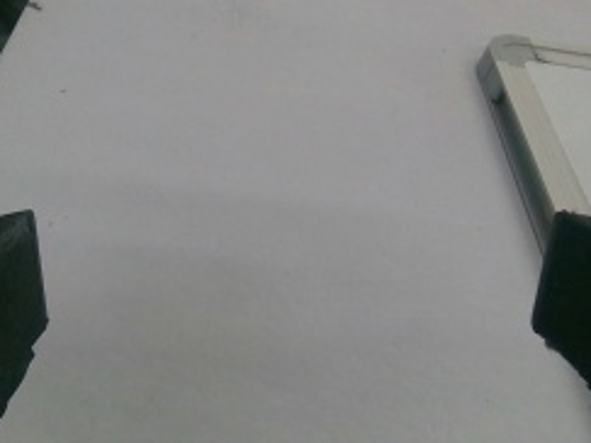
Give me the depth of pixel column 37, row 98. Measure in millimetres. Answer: 200 millimetres
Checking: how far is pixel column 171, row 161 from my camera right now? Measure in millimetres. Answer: 195 millimetres
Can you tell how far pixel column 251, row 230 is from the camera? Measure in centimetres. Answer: 18 centimetres
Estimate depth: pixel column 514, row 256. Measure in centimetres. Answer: 21 centimetres
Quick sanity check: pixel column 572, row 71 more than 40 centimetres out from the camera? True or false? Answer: False
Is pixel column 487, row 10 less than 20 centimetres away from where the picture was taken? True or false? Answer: False
